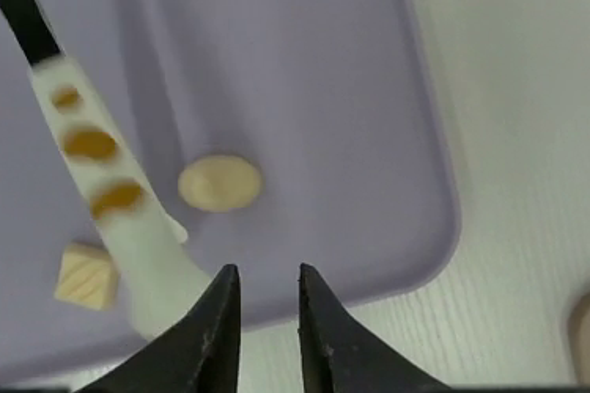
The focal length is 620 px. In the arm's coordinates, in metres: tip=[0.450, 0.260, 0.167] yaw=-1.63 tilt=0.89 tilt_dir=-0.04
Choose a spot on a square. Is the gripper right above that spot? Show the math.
Square: at (87, 275)
Where the gripper would land: (280, 246)
Gap right in the image ≈ -0.089 m
Gap up in the image ≈ -0.012 m
Image right, in the arm's axes = (cos(yaw), sin(yaw)) = (cos(-1.63), sin(-1.63)) = (-0.059, -0.998)
Image up, in the arm's axes = (-sin(yaw), cos(yaw)) = (0.998, -0.059)
Move = gap right × image right + gap up × image up = -0.089 × (-0.059, -0.998) + (-0.012) × (0.998, -0.059) = (-0.007, 0.090) m
Goal = tip + move = (0.450, 0.260) + (-0.007, 0.090) = (0.443, 0.350) m
Distance to move = √((-0.007)² + 0.090²) = 0.090 m
Lined up (within 0.02 m)? 0.090 ≥ 0.02, so no
